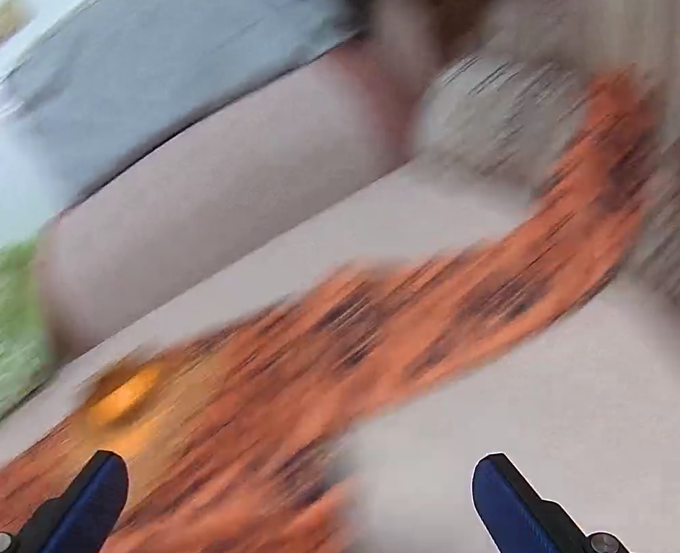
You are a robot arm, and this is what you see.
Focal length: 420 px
- what depth is the spot at (x=112, y=144) at
(in inches) A rough figure will do. Use a full sentence.
- In this image, the depth of the spot at (x=112, y=144) is roughly 28 in.
- Is the spot at (x=321, y=231) set back farther from the camera than the spot at (x=146, y=516)? Write 1 for yes and 0 for no.
- 1
- Would you say the spot at (x=499, y=67) sits under 45 in away from the camera? Write 1 for yes and 0 for no.
- 1
- From the spot at (x=499, y=67), how far is the spot at (x=321, y=231), in inches? A rough figure will do. Use a full sentence.
- The vector from the spot at (x=499, y=67) to the spot at (x=321, y=231) has a length of 14 in.
- How far is the spot at (x=365, y=44) from me, looking through this camera, in inches? A rough figure will do. Use a full sentence.
- Relative to the camera, the spot at (x=365, y=44) sits at a depth of 27 in.
- i need the depth for the spot at (x=462, y=235)
(in inches) A rough figure will do. Use a full sentence.
- From the lens, the spot at (x=462, y=235) is about 17 in away.
- How far does the spot at (x=3, y=202) lie from the point of view of this shot, in inches? A rough figure will do. Use a full sentence.
- The distance from the camera to the spot at (x=3, y=202) is 31 in.
- The spot at (x=365, y=44) is how far from the spot at (x=112, y=144), in inches? A rough figure will do. Use a full sentence.
- The Euclidean distance from the spot at (x=112, y=144) to the spot at (x=365, y=44) measures 20 in.
